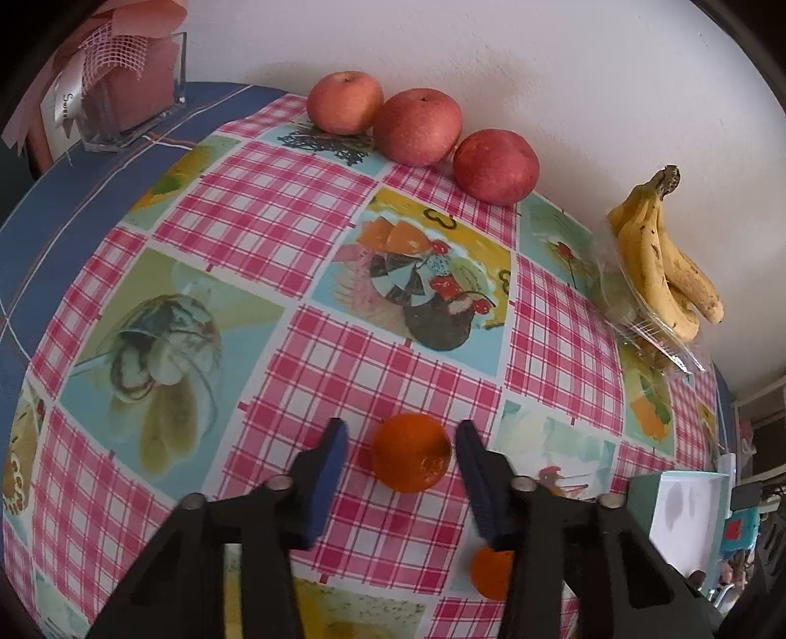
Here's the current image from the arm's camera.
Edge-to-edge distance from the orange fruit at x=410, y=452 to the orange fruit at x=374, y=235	0.10 m
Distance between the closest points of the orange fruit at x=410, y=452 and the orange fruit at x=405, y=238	0.10 m
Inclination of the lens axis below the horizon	60°
